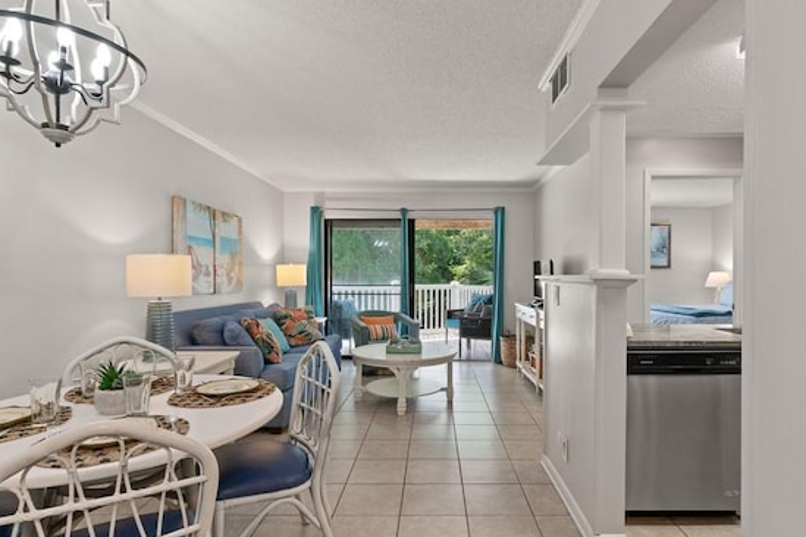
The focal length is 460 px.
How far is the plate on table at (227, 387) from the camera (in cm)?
196.3
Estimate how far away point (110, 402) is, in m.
1.604
